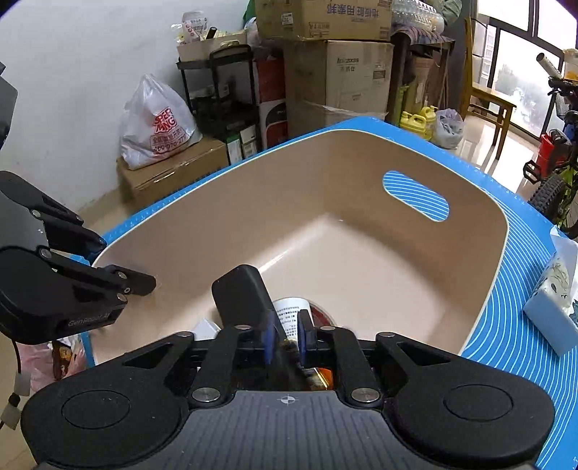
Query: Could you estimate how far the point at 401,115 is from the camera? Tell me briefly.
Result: In this image, the depth of the point at 401,115 is roughly 46.8 inches.
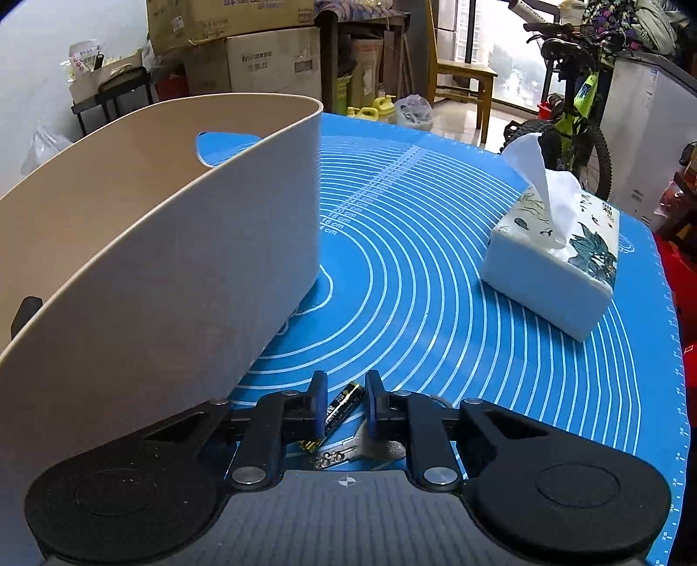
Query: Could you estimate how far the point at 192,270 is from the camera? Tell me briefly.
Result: In this image, the depth of the point at 192,270 is roughly 3.8 inches.
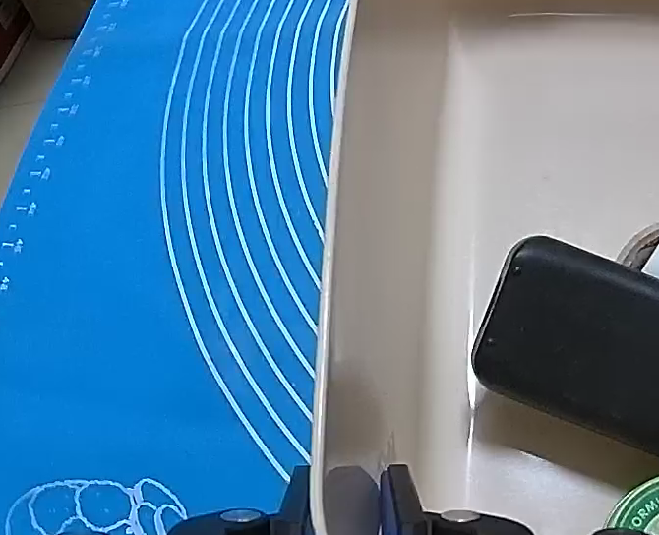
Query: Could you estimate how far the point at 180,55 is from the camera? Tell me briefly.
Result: In this image, the depth of the point at 180,55 is roughly 13.7 inches.
